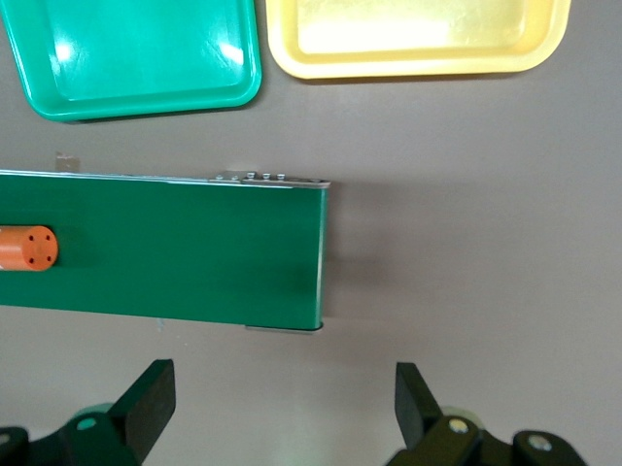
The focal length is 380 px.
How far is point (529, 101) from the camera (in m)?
0.37
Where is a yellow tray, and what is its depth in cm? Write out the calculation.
Position in the image: (418, 39)
Opposite edges: (268, 39), (562, 39)
Size in pixels = 562 − 268 = 294 px
Real size ≈ 26.2 cm
Distance = focal length × real size / size in pixels = 380 × 26.2 / 294 = 33.9 cm
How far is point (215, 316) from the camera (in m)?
0.40
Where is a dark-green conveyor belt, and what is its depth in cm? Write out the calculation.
Position in the image: (194, 252)
Opposite edges: (59, 241), (324, 254)
Size in pixels = √((324 − 59)² + (254 − 241)²) = 265 px
Real size ≈ 27.3 cm
Distance = focal length × real size / size in pixels = 380 × 27.3 / 265 = 39.1 cm
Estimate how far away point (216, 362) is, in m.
0.50
